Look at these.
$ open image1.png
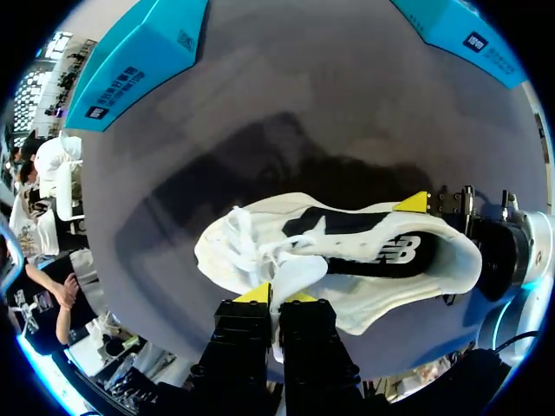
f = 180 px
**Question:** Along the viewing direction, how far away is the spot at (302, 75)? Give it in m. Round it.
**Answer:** About 0.19 m from the camera.

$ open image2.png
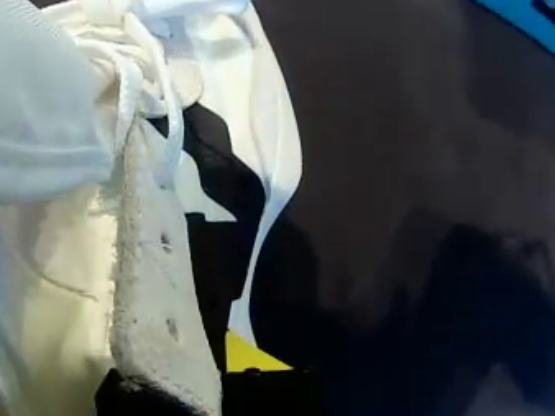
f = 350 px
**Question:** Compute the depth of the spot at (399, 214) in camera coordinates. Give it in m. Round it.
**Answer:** 0.24 m or so.

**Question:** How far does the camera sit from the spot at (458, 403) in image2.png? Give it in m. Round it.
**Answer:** Roughly 0.23 m.

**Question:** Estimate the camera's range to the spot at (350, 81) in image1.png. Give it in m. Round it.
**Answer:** 0.17 m from the camera.

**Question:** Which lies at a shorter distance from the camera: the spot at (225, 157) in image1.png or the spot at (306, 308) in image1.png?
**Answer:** The spot at (306, 308) in image1.png is closest.

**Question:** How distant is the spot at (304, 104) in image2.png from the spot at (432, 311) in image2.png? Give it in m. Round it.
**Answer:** I'd say 0.18 m.

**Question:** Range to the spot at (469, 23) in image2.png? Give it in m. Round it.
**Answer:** Depth: 0.28 m.

